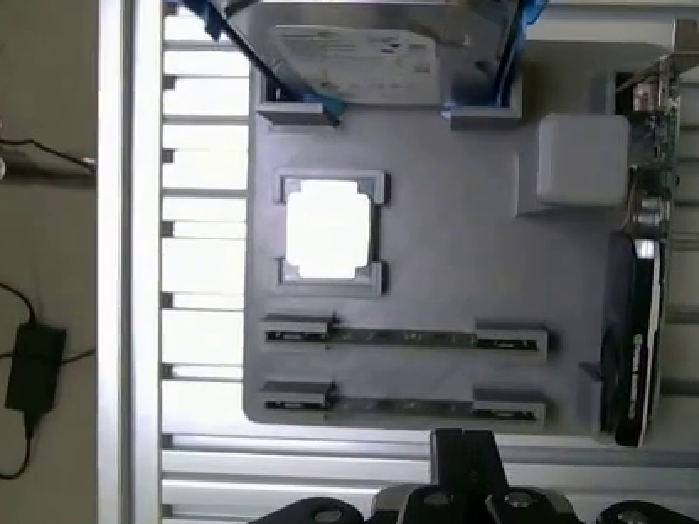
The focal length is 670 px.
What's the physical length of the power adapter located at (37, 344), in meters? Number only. 0.222
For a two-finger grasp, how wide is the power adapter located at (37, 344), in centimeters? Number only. 9.2
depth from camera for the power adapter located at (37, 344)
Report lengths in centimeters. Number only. 125.8
